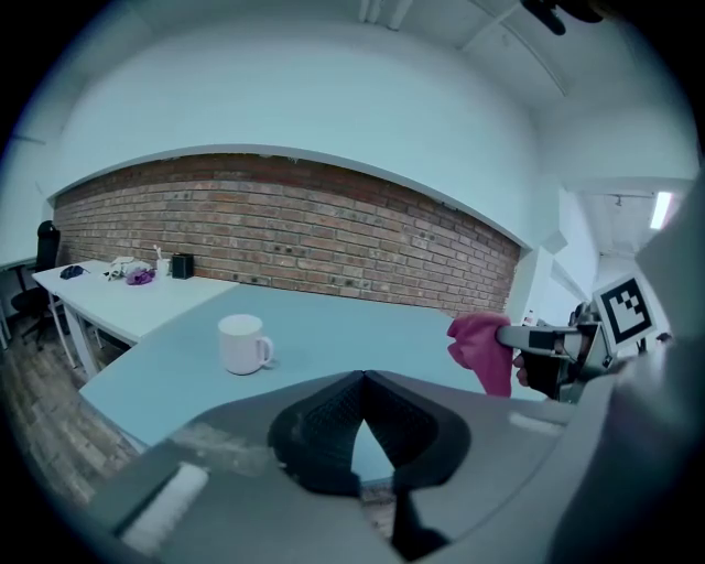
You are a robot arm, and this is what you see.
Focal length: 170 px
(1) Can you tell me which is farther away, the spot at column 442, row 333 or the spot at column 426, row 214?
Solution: the spot at column 426, row 214
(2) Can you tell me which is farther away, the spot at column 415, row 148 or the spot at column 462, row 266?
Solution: the spot at column 462, row 266
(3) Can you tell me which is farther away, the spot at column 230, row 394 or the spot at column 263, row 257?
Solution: the spot at column 263, row 257
